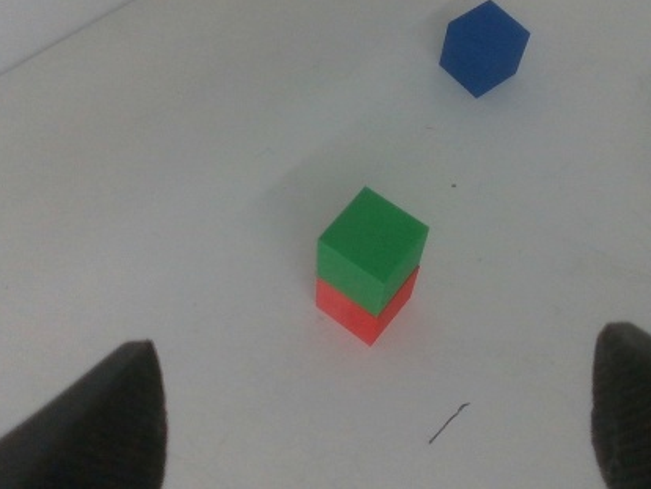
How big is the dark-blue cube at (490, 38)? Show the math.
True size: about 7.1 cm
Opposite edges: (454, 78), (511, 17)
Size in pixels = sqrt((511 - 454)^2 + (78 - 17)^2) = 83 px
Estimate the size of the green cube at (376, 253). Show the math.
True size: about 5.7 cm
Opposite edges: (332, 222), (406, 275)
Size in pixels = sqrt((406 - 332)^2 + (275 - 222)^2) = 91 px
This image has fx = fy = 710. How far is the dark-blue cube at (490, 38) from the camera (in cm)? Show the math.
Depth = focal length * true size / size in pixels = 710 * 7.1 / 83 = 60.7 cm
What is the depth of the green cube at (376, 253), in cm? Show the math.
Depth = focal length * true size / size in pixels = 710 * 5.7 / 91 = 44.5 cm
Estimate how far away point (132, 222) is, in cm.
56.1
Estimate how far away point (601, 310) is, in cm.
53.2
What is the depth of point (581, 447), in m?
0.478
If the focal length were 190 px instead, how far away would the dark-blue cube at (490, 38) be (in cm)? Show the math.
Depth = focal length * true size / size in pixels = 190 * 7.1 / 83 = 16.3 cm
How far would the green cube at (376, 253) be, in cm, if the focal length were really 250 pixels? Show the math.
Depth = focal length * true size / size in pixels = 250 * 5.7 / 91 = 15.7 cm
